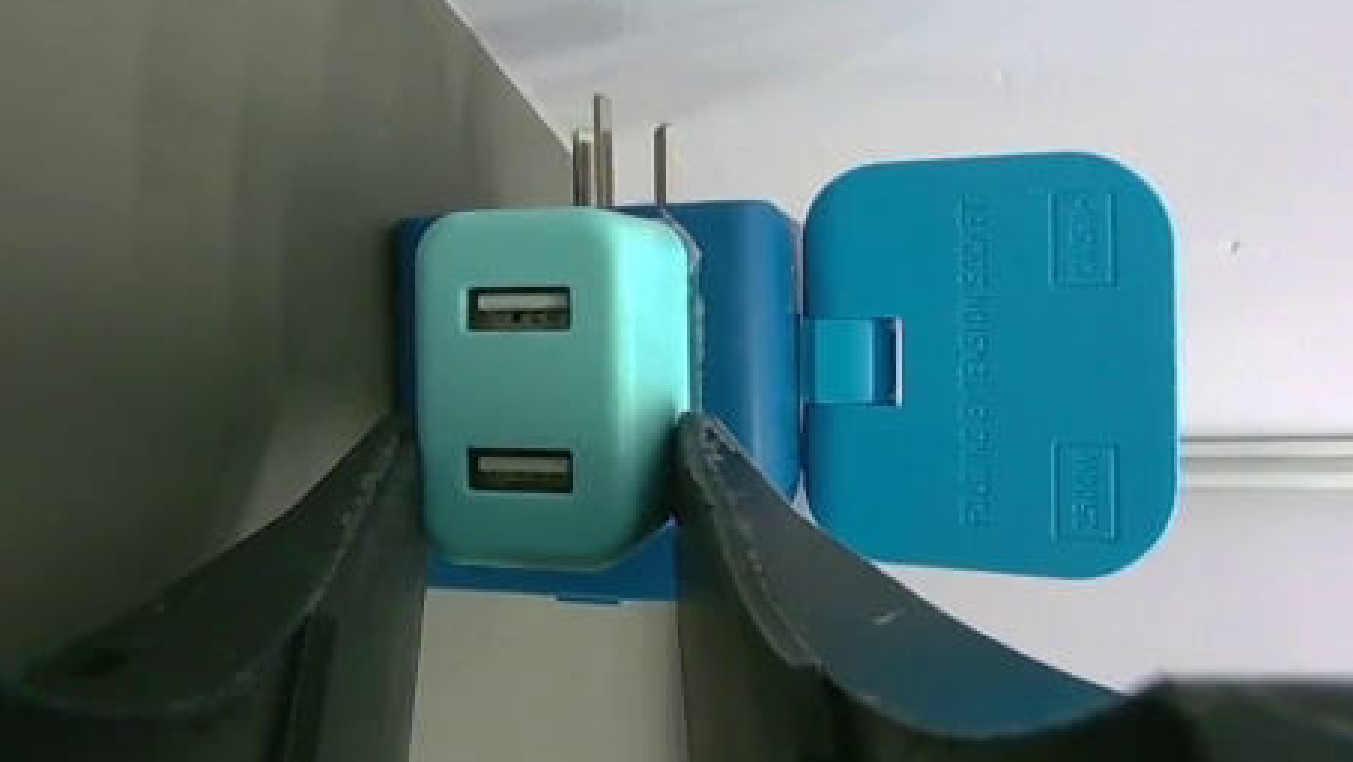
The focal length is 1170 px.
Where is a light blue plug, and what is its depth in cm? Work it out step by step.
Position in the image: (554, 312)
Edge pixels: (554, 210), (554, 566)
Size in the image = 566 - 210 = 356 px
True size ≈ 4.1 cm
Depth = focal length * true size / size in the image = 1170 * 4.1 / 356 = 13.5 cm
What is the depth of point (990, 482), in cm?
17.8
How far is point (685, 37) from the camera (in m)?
0.22
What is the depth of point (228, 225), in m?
0.14
